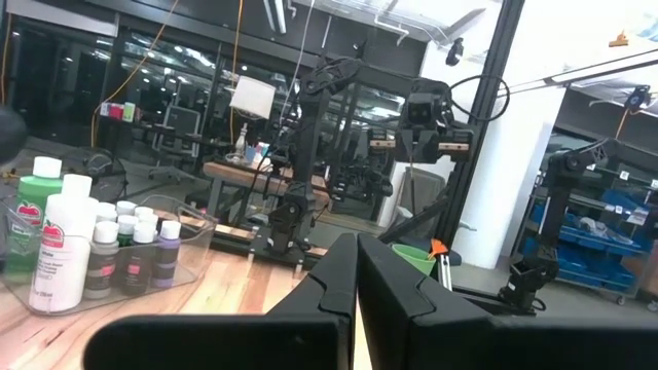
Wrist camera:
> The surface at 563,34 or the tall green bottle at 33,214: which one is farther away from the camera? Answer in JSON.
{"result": "surface at 563,34"}
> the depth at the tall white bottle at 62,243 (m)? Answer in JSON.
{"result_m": 0.38}
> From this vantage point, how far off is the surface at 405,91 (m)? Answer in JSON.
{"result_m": 0.66}
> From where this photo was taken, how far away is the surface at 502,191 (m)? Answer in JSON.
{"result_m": 3.77}
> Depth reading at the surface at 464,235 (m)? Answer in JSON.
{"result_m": 3.82}
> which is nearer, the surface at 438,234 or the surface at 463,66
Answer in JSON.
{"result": "surface at 438,234"}
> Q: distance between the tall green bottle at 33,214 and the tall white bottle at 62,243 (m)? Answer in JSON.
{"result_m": 0.09}
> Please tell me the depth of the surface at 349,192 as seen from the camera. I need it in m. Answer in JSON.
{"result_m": 2.78}
